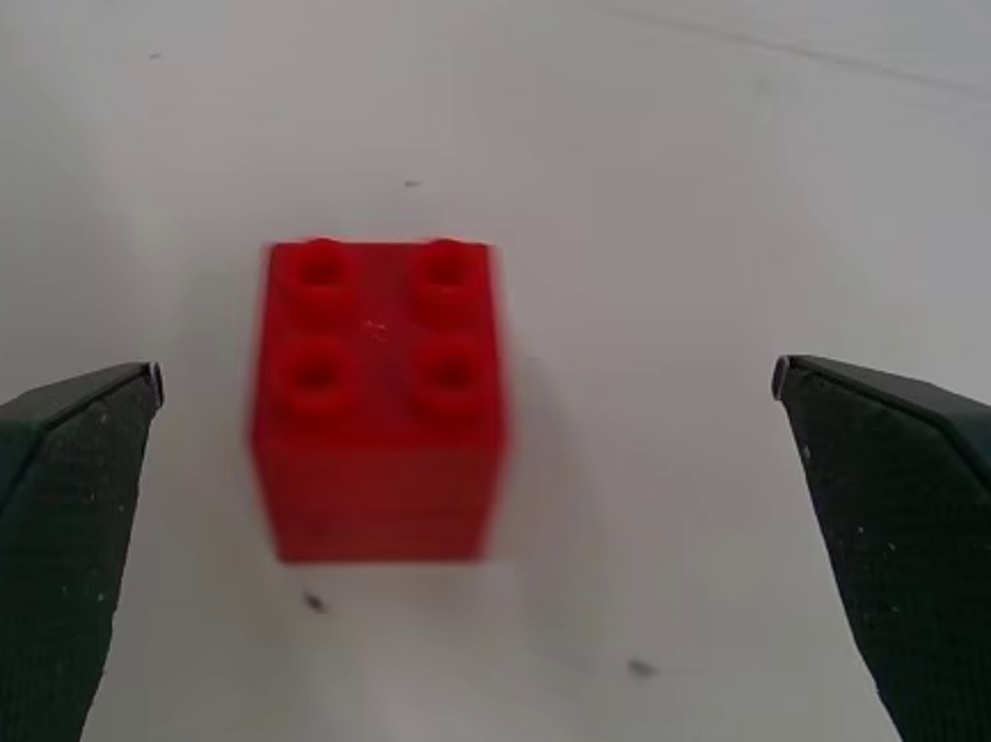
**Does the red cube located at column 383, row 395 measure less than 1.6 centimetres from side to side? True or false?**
false

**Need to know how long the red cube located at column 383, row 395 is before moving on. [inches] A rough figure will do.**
2

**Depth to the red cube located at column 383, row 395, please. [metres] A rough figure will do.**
0.11

